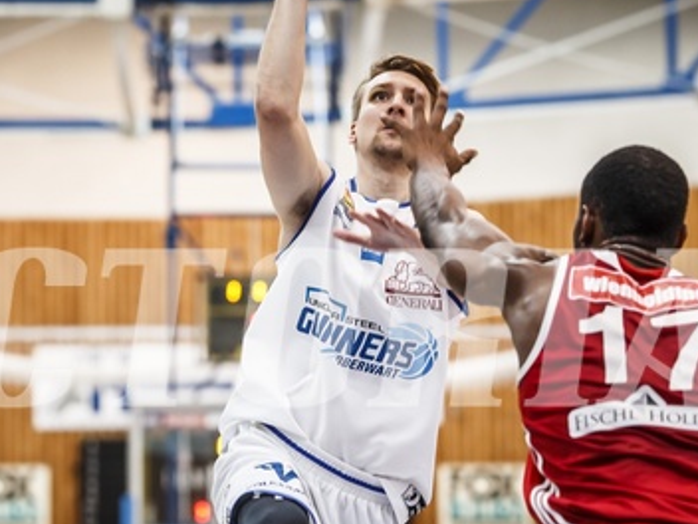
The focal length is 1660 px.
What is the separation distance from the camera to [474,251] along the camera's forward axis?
452 cm

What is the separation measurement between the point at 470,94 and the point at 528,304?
16007mm

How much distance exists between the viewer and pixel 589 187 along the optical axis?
4.67m

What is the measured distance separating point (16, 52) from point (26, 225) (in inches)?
84.9

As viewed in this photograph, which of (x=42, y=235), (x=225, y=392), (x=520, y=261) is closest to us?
(x=520, y=261)

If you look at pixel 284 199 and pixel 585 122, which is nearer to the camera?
pixel 284 199

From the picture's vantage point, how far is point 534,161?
20.1 meters

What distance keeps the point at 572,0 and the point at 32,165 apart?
22.4 ft

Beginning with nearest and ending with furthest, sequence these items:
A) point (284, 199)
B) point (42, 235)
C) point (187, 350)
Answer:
point (284, 199)
point (187, 350)
point (42, 235)

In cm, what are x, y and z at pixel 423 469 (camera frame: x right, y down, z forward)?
(26, 71, 571)

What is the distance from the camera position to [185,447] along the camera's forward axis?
15.0 meters

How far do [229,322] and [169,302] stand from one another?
5.77 meters

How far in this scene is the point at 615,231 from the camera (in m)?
4.60

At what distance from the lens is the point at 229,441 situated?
18.2 ft

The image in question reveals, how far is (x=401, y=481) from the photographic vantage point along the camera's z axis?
5.64m

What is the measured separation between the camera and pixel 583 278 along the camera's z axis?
4.40m

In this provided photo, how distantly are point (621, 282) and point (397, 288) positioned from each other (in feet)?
4.58

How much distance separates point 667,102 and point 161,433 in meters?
7.64

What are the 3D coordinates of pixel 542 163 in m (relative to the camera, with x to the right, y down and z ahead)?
(2.31, -1.17, 20.07)

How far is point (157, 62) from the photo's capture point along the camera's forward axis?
14568 mm

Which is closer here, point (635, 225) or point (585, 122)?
point (635, 225)

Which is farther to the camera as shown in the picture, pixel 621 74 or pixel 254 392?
pixel 621 74

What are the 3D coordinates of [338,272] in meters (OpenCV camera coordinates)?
(-0.04, 0.04, 5.62)
